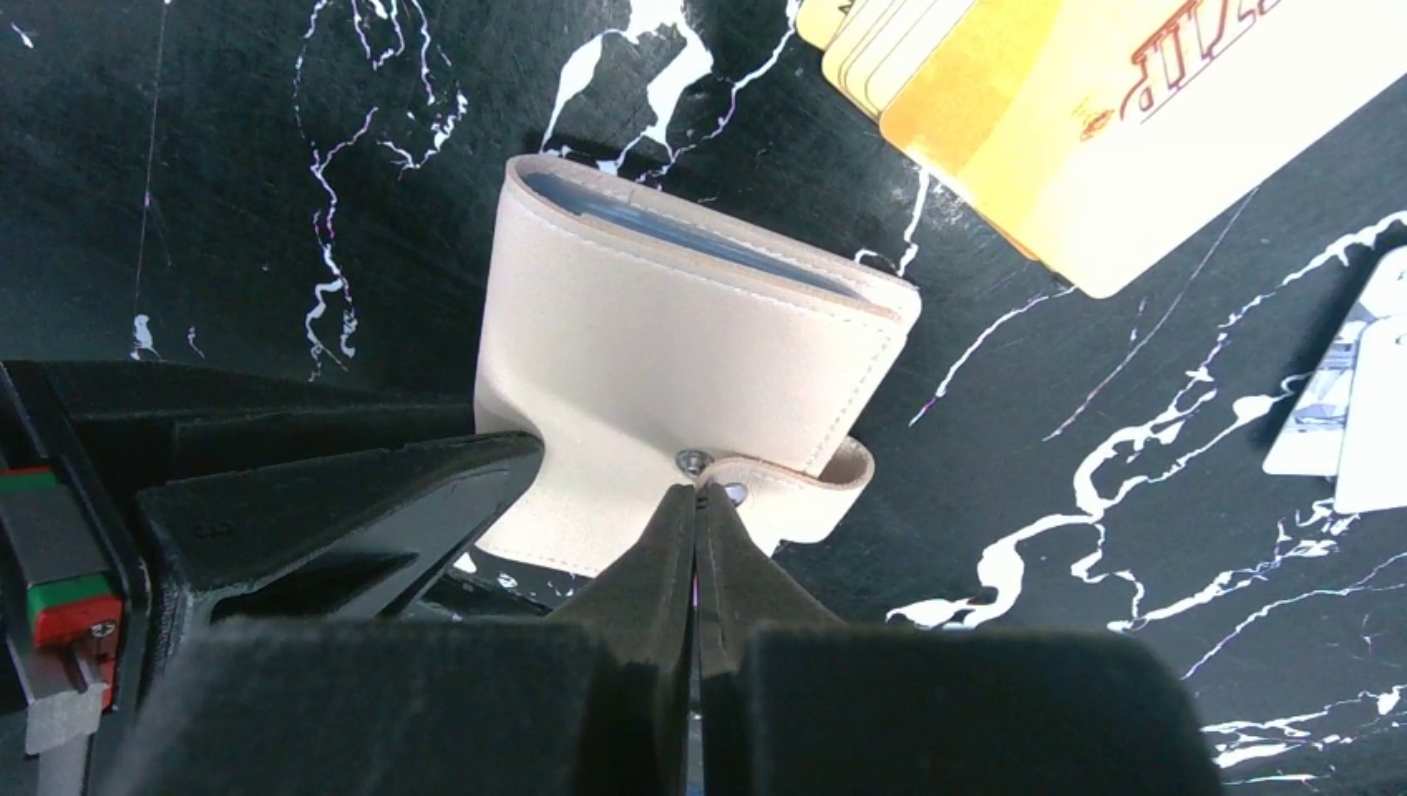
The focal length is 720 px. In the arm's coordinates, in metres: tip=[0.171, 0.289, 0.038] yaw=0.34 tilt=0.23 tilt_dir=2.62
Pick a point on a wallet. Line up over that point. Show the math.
Wallet: pixel (691, 340)
Going straight down, the gripper lands at: (701, 466)
Error right in the image ~ -0.002 m
Error up in the image ~ 0.033 m
Image right, in the arm's axes = (cos(yaw), sin(yaw)) = (cos(0.34), sin(0.34)) = (0.943, 0.333)
Image up, in the arm's axes = (-sin(yaw), cos(yaw)) = (-0.333, 0.943)
Move = error right * image right + error up * image up = -0.002 * (0.943, 0.333) + 0.033 * (-0.333, 0.943) = (-0.013, 0.030) m
New position = tip + move = (0.171, 0.289) + (-0.013, 0.030) = (0.158, 0.319) m
Distance to move = sqrt((-0.013)**2 + 0.030**2) = 0.033 m
Lined up already (within 0.02 m)? 0.033 >= 0.02, so no
